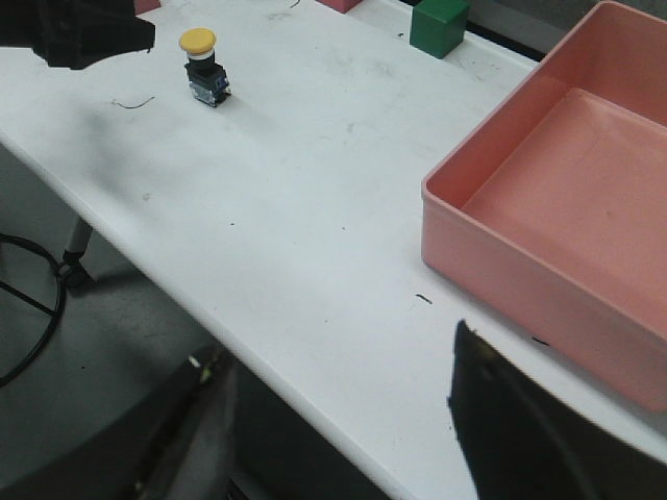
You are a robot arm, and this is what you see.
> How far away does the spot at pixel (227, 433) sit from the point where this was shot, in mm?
Roughly 108 mm from the viewpoint.
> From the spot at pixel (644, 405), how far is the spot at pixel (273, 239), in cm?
It comes to 32.5 cm.
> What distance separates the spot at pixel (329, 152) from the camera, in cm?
Roughly 54.2 cm from the viewpoint.
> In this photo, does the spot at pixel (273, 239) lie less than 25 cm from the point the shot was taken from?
no
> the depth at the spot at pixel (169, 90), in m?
I'd estimate 0.602 m.
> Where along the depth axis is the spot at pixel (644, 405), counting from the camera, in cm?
37.8 cm.
